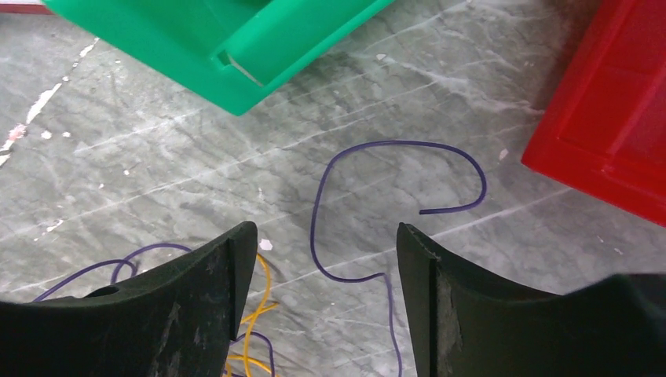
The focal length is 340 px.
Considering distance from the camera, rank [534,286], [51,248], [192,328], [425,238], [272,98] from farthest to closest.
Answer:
[534,286] → [51,248] → [272,98] → [425,238] → [192,328]

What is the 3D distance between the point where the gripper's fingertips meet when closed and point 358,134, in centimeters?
4.8

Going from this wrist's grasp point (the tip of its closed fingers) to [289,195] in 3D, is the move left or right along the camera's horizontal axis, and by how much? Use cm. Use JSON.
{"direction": "left", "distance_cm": 1.9}

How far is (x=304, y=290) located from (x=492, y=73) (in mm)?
149

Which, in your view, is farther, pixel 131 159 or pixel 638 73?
pixel 131 159

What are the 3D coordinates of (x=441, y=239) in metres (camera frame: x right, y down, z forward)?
(0.057, 0.029, 0.189)

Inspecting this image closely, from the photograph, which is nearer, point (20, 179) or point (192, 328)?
point (192, 328)

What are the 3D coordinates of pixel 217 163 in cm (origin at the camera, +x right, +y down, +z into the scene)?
(-5.9, -1.1, 16.3)

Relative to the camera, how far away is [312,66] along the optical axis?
0.149 m

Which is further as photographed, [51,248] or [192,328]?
[51,248]

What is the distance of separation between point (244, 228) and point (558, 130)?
0.422 feet

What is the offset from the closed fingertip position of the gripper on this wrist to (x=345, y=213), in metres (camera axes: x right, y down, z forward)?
(0.009, -0.005, 0.029)

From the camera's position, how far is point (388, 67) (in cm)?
15.1

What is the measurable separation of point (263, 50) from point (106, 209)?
0.124 meters

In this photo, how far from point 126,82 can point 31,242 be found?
0.103 meters

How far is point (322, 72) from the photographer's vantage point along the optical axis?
5.90 inches

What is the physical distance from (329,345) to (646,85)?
0.202 metres

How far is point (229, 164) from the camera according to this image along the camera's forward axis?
0.164m

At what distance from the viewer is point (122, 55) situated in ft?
0.465

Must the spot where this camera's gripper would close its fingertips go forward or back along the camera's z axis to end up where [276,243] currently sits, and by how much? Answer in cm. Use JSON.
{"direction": "forward", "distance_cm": 3.4}

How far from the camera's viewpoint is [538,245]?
19.5cm

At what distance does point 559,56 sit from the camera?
15.3cm

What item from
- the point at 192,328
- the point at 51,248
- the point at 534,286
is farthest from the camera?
the point at 534,286

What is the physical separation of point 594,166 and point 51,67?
220mm

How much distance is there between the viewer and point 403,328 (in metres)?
0.214

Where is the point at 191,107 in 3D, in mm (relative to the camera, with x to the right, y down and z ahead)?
(-66, -35, 152)

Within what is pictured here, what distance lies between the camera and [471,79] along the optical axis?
155 mm
